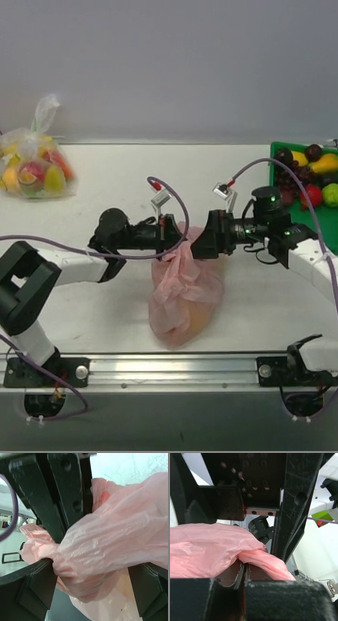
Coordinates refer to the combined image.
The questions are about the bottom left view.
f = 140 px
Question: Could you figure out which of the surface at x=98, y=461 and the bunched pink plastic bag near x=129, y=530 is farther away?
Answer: The more distant is the surface at x=98, y=461.

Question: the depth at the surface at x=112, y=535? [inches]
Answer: It's 4.1 inches away.

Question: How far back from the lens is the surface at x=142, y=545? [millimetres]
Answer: It's 107 millimetres away.

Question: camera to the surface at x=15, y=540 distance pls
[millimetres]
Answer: Its depth is about 2726 millimetres.

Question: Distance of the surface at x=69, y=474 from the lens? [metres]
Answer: About 0.106 metres.

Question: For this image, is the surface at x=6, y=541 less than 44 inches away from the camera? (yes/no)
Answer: No

